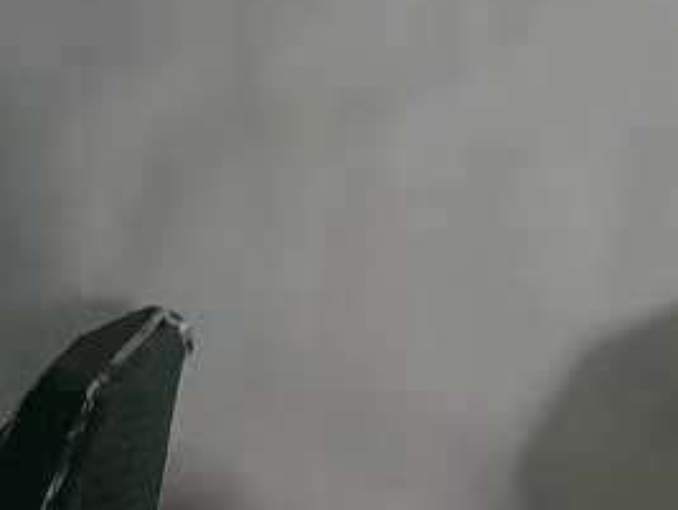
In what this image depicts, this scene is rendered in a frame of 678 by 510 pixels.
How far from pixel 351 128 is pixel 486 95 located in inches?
0.75

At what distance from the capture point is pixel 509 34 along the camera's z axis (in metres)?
0.140

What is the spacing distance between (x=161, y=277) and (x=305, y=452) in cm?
3.2

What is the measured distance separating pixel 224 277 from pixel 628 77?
61 millimetres

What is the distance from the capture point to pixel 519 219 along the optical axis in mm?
134

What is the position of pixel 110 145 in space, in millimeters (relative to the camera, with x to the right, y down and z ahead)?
(-33, -16, 150)

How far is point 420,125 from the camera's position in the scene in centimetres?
13.9

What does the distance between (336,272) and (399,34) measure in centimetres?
3.5

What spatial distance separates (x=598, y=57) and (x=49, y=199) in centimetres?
8.0

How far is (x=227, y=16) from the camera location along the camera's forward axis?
150mm

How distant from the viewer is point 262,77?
0.480 feet

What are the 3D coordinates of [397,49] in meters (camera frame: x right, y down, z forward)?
(0.008, -0.029, 0.143)

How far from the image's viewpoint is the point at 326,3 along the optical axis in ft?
0.483

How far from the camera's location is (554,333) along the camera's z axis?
0.428 ft

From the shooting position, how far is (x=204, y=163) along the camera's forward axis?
146 millimetres

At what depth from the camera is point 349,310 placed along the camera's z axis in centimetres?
13.6

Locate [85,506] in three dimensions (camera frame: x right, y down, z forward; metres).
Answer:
(-0.020, 0.019, 0.083)
